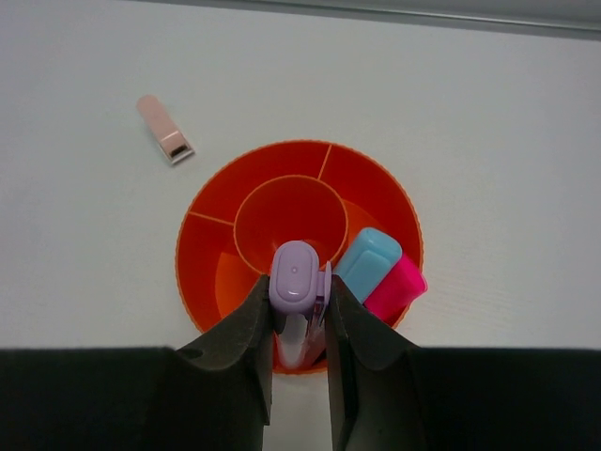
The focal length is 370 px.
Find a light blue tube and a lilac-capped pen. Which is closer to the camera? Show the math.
Light blue tube: pixel (368, 263), depth ≈ 17.6 cm
Lilac-capped pen: pixel (298, 272), depth ≈ 11.6 cm
Comparison: 11.6 < 17.6
Closer: lilac-capped pen
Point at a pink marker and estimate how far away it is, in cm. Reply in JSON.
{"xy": [395, 290], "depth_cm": 19.1}
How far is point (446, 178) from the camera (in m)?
0.333
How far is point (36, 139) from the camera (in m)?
0.399
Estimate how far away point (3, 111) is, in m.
0.422
